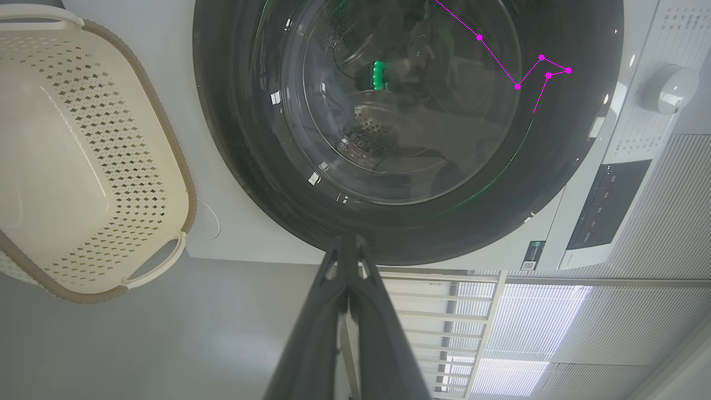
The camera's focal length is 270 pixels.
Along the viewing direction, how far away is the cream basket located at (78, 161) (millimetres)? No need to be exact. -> 373
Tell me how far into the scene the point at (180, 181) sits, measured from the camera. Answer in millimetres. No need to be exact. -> 407
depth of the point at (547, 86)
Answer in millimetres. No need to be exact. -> 280
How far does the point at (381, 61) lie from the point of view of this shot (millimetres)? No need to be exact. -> 330
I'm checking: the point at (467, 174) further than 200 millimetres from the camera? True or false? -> True.
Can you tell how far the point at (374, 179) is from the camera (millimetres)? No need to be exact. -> 401
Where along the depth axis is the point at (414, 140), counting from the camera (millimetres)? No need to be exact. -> 369
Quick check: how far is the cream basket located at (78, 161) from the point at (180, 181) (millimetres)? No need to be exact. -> 141
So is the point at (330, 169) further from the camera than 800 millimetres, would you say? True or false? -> False.
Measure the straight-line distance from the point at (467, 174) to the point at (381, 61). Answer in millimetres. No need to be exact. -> 181
